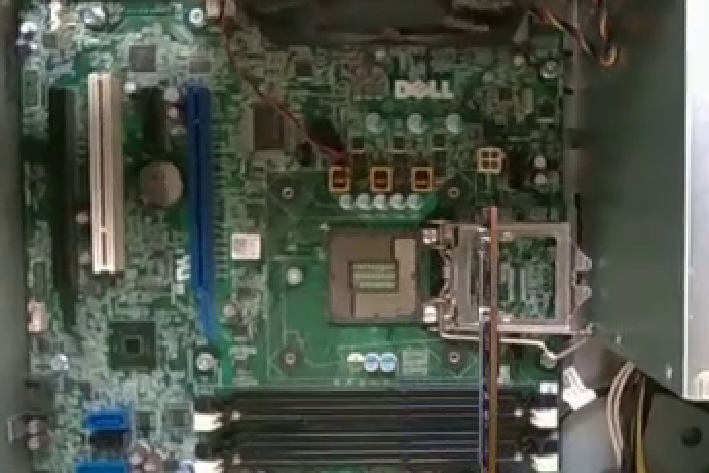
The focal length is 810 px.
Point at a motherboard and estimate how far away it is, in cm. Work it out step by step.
Location: (253, 210)
Edges: (28, 263), (583, 266)
Size in pixels = √((583 - 28)² + (266 - 263)²) = 555 px
Actual size ≈ 24.7 cm
Distance from the camera = focal length × actual size / size in pixels = 810 × 24.7 / 555 = 36.0 cm
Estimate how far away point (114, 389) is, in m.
0.369
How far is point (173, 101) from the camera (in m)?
0.353
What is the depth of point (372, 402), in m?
0.366
